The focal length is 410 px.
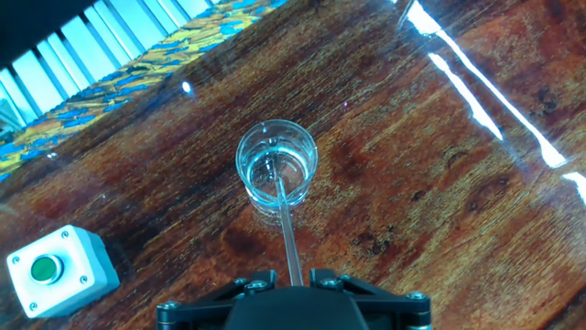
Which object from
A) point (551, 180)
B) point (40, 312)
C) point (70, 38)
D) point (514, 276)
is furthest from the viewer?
point (70, 38)

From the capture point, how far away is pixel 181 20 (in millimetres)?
602

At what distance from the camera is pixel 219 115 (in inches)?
22.07

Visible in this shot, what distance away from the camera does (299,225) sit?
52.2 cm

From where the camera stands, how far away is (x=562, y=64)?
1.976 feet

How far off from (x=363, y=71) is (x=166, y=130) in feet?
0.93

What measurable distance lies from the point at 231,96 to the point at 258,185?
139mm

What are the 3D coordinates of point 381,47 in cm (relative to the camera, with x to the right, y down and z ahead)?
(12.3, -17.9, 60.0)

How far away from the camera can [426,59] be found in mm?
597

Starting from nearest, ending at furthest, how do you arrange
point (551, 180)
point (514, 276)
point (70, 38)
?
point (514, 276) → point (551, 180) → point (70, 38)

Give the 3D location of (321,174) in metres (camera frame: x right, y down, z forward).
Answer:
(0.033, 0.005, 0.542)

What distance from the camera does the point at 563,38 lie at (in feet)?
2.02

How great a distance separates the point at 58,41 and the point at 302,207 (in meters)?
0.42

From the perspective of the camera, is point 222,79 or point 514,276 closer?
point 514,276

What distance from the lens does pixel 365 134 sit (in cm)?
56.0

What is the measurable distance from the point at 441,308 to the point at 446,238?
0.277 ft

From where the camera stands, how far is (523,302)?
0.50 meters

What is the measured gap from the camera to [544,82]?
1.942 feet

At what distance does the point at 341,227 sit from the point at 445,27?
34.0 cm

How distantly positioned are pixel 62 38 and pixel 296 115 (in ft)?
1.15

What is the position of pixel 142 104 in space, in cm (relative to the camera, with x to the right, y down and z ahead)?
(-20.9, -9.1, 56.2)

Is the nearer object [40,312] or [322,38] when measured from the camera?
[40,312]

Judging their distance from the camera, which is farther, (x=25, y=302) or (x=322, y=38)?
(x=322, y=38)
